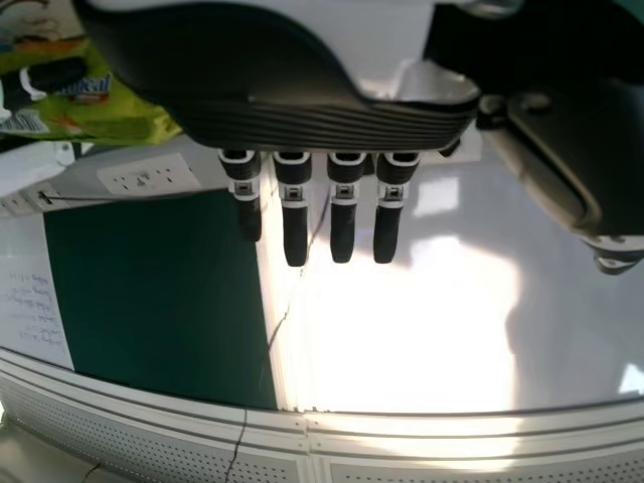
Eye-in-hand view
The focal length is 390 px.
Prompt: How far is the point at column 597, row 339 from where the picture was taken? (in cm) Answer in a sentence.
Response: From where the picture was taken, the point at column 597, row 339 is about 53.1 cm away.

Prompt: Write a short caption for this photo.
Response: Robot hand in a sunlit room

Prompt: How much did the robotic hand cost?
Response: Can't tell from the photo

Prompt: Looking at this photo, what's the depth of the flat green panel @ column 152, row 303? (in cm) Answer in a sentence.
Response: The z-distance from the camera to the flat green panel @ column 152, row 303 is 72.1 cm.

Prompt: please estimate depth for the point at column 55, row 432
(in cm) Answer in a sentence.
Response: Seen from the camera, the point at column 55, row 432 lies at a depth of 89.2 cm.

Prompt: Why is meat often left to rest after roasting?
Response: Resting lets the juices settle so that less liquid runs out when the meat is cut.

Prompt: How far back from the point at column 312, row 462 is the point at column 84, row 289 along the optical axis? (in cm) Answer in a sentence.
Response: With the point at column 312, row 462 set to zero depth, the point at column 84, row 289 sits at 10.0 cm.

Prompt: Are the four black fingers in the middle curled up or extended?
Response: The four fingers are extended.

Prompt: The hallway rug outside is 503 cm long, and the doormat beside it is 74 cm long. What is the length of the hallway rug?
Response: The hallway rug is 503 cm long.

